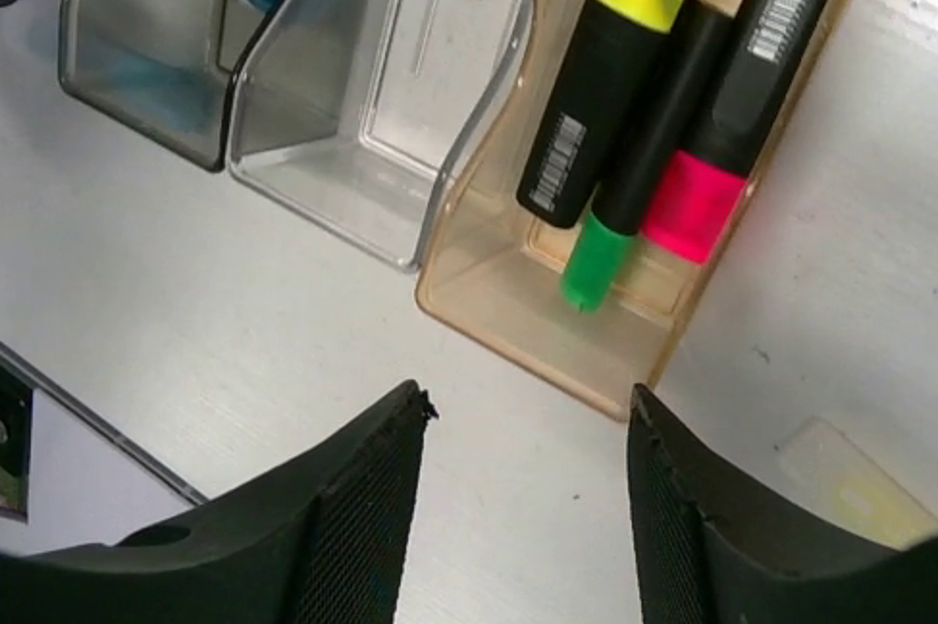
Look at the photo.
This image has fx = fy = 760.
left or right for the orange-tan bin seen at (574,334)
1: left 2: right
2
Going 16 cm along the direction the fingers point: short of the orange-tan bin seen at (574,334) still?
1: Yes 2: No
2
